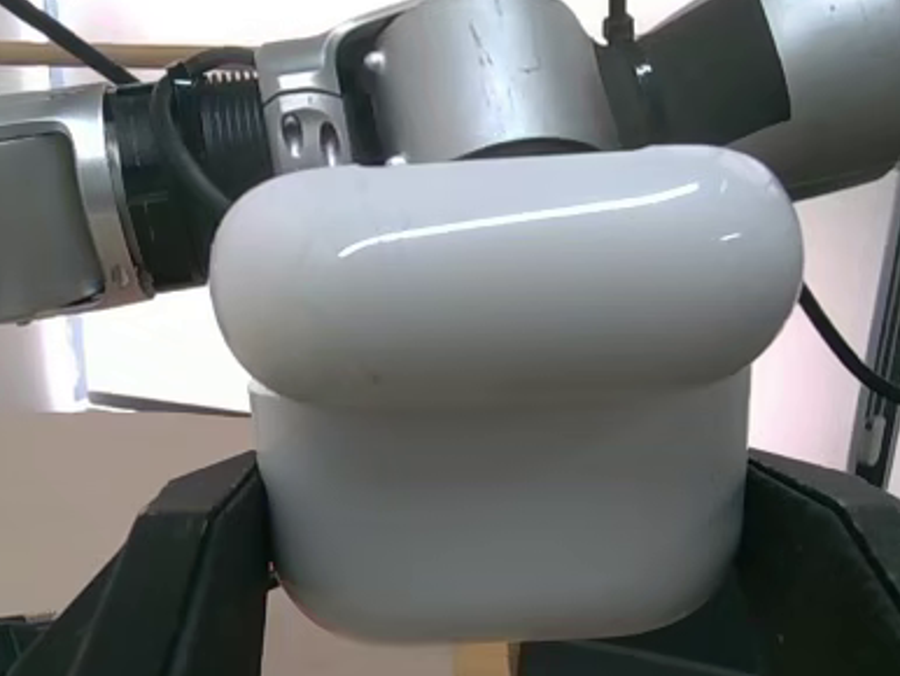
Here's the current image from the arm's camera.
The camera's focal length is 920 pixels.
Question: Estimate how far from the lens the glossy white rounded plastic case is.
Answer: Roughly 0.08 metres from the viewpoint.

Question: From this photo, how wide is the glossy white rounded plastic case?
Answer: I'd say 0.05 metres.

